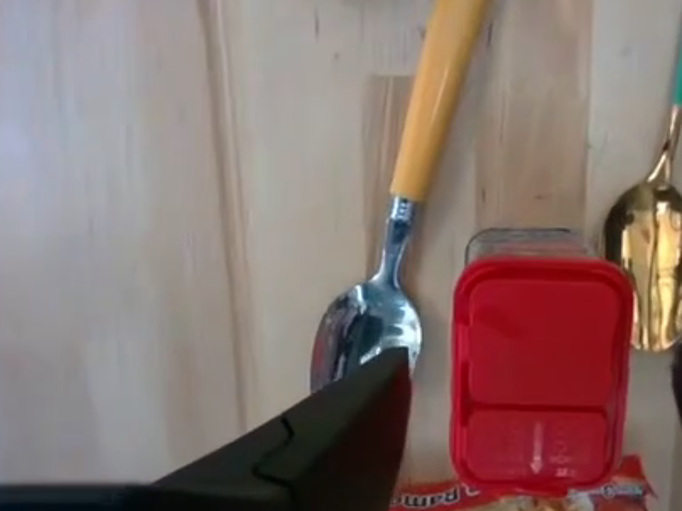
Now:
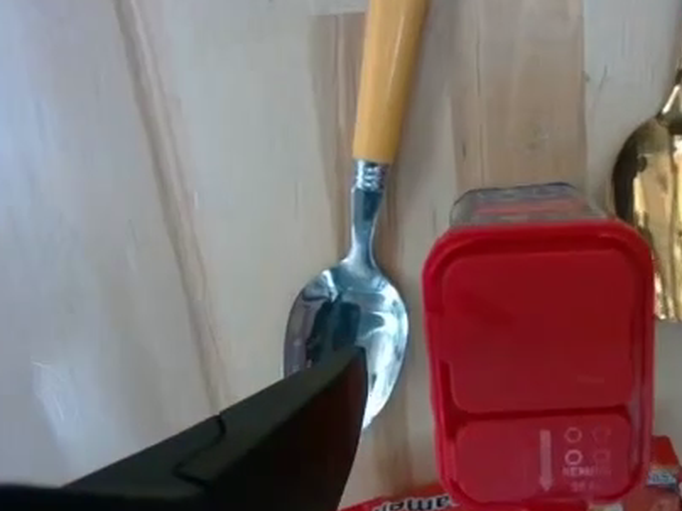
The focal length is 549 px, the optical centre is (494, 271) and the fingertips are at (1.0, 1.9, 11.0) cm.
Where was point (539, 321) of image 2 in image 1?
[542, 334]
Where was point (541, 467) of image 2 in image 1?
[533, 453]
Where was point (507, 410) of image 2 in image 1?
[511, 403]
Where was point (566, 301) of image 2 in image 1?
[564, 319]
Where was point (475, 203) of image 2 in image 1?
[490, 239]
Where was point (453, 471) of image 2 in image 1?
[463, 451]
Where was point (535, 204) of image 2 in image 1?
[541, 244]
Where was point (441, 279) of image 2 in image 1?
[469, 295]
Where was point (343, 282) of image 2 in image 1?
[372, 298]
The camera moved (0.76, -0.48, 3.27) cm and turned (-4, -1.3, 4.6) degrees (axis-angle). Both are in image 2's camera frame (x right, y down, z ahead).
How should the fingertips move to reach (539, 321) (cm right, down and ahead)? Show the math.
Match in image 1: (542, 334)
Lens distortion: small
Corrected for the turn = (542, 334) rotated by (4, 1.3, -4.6) degrees = (558, 291)
Shift in y = 291 - 321 = -30 px
Pixels from centre = 291 - 271 = 20 px
Depth = (focal length * move down - pixels from centre * move ahead) / shift = (549 * (-0.48) - 20 * 3.27) / (-30) = (-263.52 - 65.4) / (-30) = -328.92 / (-30) = 11.0 cm
Right of the camera = (x - centre x) * depth / focal length = (539 - 494) * 11.0 / 549 = 0.9 cm
Down from the camera = (y - centre y) * depth / focal length = (321 - 271) * 11.0 / 549 = 1.0 cm
From the fingertips = (right, down, depth) - fingertips = (0.9, 1.0, 11.0) - (1.0, 1.9, 11.0) = (-0.1, -0.9, 0.0) cm
Between the fingers? yes
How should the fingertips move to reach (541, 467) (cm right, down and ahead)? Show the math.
Match in image 1: (533, 453)
Lens distortion: small
Corrected for the turn = (533, 453) rotated by (4, 1.3, -4.6) degrees = (557, 408)
Shift in y = 408 - 467 = -59 px
Pixels from centre = 408 - 271 = 137 px
Depth = (focal length * move down - pixels from centre * move ahead) / shift = (549 * (-0.48) - 137 * 3.27) / (-59) = (-263.52 - 447.99) / (-59) = -711.51 / (-59) = 12.1 cm
Right of the camera = (x - centre x) * depth / focal length = (541 - 494) * 12.1 / 549 = 1.0 cm
Down from the camera = (y - centre y) * depth / focal length = (467 - 271) * 12.1 / 549 = 4.3 cm
From the fingertips = (right, down, depth) - fingertips = (1.0, 4.3, 12.1) - (1.0, 1.9, 11.0) = (0.0, 2.4, 1.1) cm
Between the fingers? no
